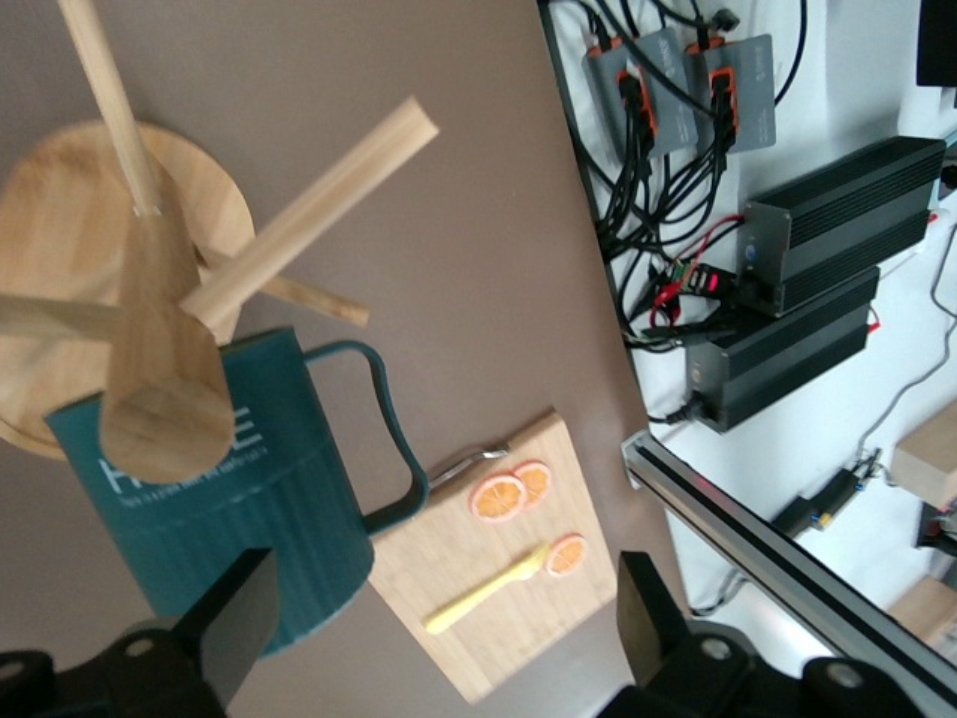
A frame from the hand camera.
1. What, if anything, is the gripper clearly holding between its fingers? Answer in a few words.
Nothing clearly held
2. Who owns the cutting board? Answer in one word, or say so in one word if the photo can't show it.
Unknown
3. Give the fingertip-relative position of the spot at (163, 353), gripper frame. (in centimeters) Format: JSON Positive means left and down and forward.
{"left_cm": 5.9, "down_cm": -6.8, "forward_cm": -3.4}
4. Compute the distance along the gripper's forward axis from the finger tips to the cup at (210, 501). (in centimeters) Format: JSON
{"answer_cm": 1.1}
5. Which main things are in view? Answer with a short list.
Mug, wooden utensils, round wooden board, cutting board, orange slices, yellow utensil, black boxes, cables, metal rail
